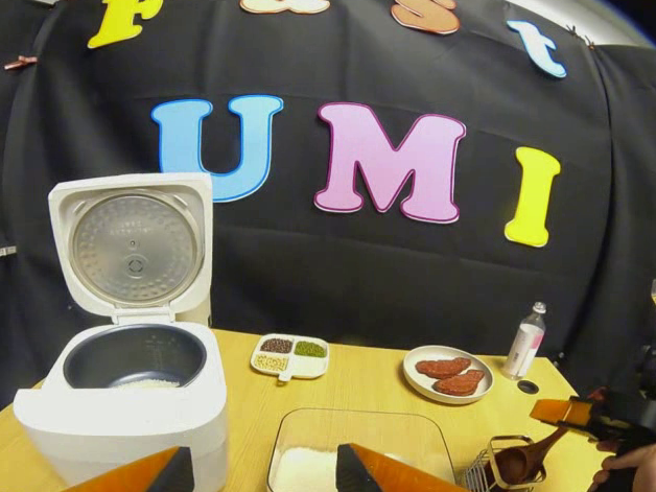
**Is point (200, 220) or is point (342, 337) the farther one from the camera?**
Point (342, 337)

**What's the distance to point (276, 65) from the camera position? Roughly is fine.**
~69 centimeters

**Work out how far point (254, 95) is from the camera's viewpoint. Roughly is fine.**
~70 centimeters

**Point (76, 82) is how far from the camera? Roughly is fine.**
~64 centimeters

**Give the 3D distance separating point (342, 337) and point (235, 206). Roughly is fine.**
~44 centimeters

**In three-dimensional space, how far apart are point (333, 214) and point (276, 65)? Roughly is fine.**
~44 centimeters

